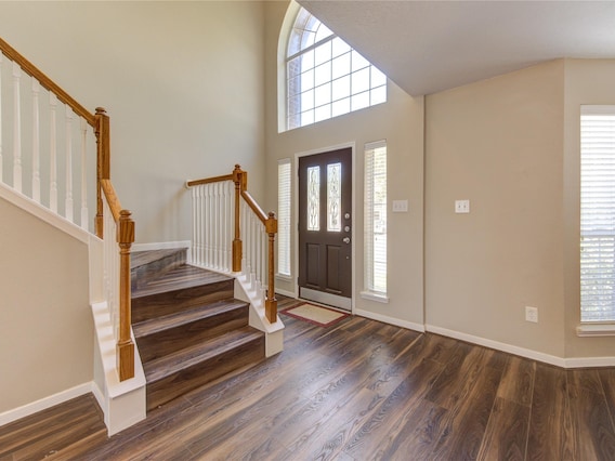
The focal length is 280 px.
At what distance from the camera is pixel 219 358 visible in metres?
2.09

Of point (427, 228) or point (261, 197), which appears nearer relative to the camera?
point (427, 228)

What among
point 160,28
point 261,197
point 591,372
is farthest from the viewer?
point 261,197

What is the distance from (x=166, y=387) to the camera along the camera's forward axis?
1.82 m

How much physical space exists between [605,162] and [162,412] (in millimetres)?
3726

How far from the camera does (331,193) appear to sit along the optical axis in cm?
366

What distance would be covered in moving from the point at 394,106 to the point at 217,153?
230cm

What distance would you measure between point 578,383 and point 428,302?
121 cm

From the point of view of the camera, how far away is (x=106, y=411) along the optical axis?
1.63 m

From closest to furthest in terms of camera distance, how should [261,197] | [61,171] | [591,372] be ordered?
[591,372] → [61,171] → [261,197]

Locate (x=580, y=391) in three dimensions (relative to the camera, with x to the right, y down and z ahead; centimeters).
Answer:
(188, 110, 192)

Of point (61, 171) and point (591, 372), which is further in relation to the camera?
point (61, 171)

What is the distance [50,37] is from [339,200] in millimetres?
3198

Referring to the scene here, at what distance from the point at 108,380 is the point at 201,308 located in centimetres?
83

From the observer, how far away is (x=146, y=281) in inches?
101

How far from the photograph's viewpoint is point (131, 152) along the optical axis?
3079 millimetres

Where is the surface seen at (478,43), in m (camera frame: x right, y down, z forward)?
(1.21, -1.32, 1.99)

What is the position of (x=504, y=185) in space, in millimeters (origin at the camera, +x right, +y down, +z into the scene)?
(1730, -395, 2467)

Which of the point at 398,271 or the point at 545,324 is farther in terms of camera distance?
the point at 398,271

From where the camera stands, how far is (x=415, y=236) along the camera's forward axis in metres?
2.95

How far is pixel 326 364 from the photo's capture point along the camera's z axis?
7.55 ft

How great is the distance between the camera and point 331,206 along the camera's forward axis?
12.0 ft

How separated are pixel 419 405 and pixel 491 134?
230 centimetres
